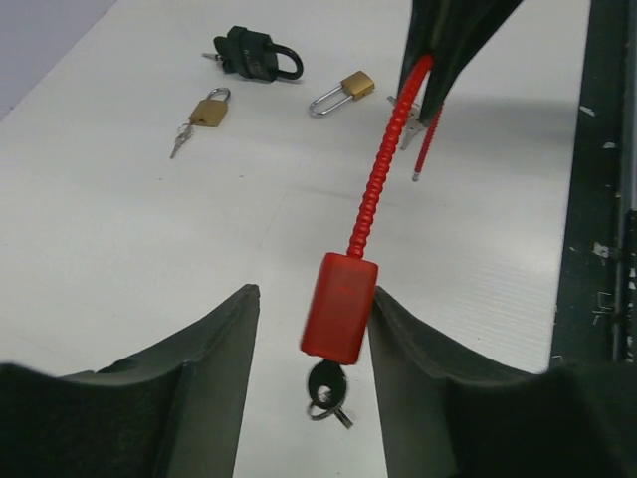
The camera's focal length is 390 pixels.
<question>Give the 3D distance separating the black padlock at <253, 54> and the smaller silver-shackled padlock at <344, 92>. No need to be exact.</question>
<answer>The distance is about 112 mm.</answer>
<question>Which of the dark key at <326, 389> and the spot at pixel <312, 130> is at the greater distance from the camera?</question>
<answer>Farther: the spot at pixel <312, 130></answer>
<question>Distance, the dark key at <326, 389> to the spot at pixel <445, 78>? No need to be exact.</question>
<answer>126 mm or so.</answer>
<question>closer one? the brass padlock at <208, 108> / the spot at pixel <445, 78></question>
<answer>Closer: the spot at pixel <445, 78></answer>
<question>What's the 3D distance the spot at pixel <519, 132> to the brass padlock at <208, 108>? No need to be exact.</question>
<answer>About 329 mm apart.</answer>
